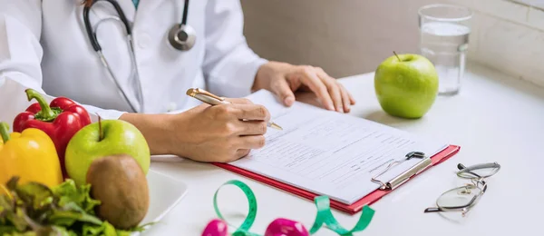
* **estimated depth of the red clipboard:** 109 centimetres
* **camera range to the silver pen at pixel (217, 101):** 121 centimetres
* **the glass of water depth (from camera):** 143 centimetres
